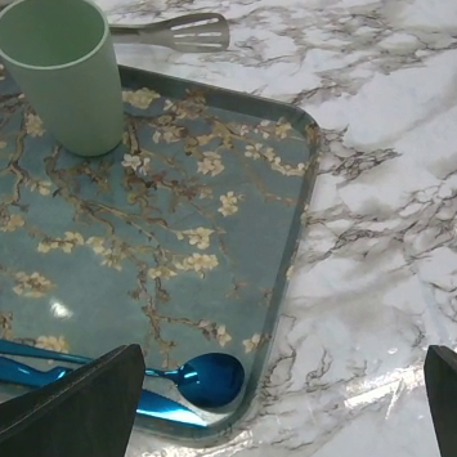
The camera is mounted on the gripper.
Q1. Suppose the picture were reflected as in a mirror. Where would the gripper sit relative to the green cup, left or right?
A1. left

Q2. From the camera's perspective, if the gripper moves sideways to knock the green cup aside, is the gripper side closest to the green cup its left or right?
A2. left

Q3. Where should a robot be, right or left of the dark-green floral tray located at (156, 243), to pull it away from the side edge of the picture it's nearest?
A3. right

